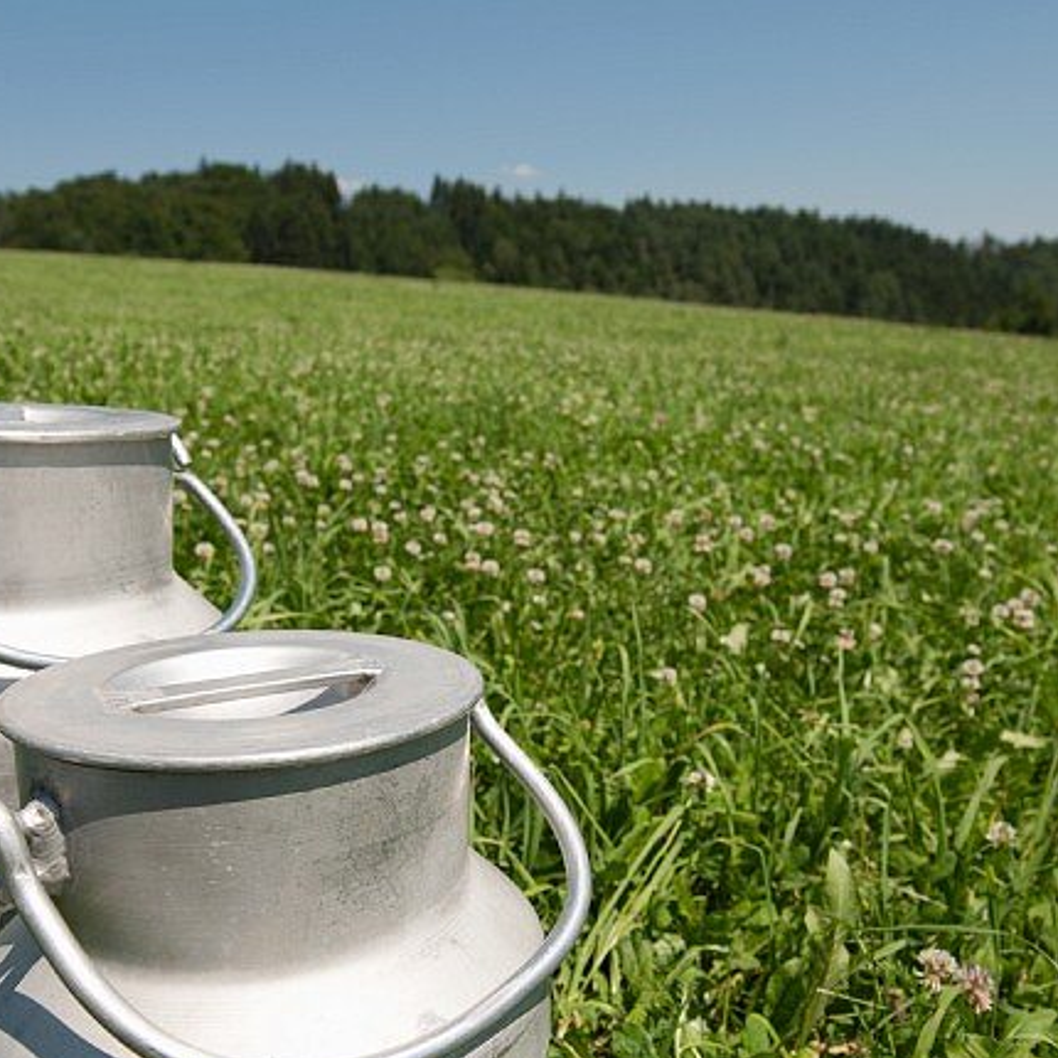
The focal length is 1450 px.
Estimate how far the milk can lid at pixel (239, 704) lies from the milk can neck at pixel (262, 857) in the physical scene.
Options: 0.10 m | 0.16 m
=> 0.10 m
Which lies at a shorter distance from the camera: the milk can neck at pixel (262, 857) or the milk can lid at pixel (239, 704)?
Options: the milk can lid | the milk can neck
=> the milk can neck
what depth is the milk can at pixel (289, 997) at
Options: 0.25 m | 1.08 m | 0.52 m
=> 0.52 m
